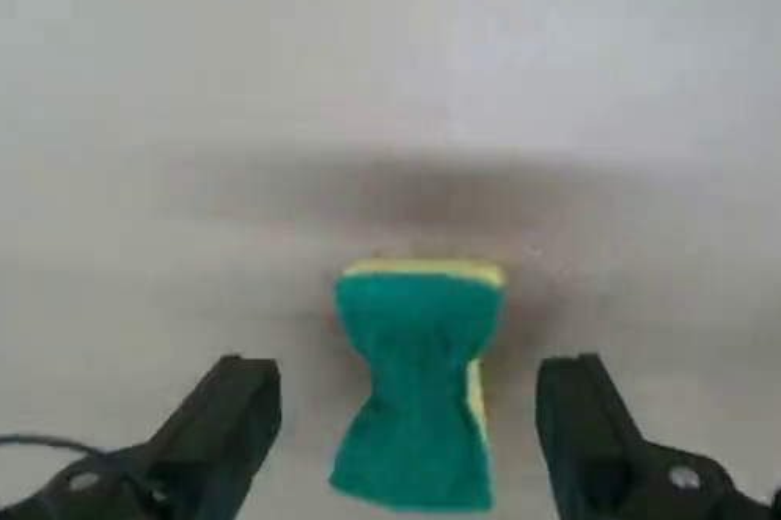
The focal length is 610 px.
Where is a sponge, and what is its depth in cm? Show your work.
Location: (415, 393)
Edges: (415, 509), (420, 260)
Apparent span = √((420 - 415)² + (509 - 260)²) = 249 px
Physical span ≈ 10.1 cm
Depth = focal length · physical span / apparent span = 610 · 10.1 / 249 = 24.7 cm
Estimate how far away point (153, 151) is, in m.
0.275
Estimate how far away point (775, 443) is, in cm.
26.5
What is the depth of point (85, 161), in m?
0.278
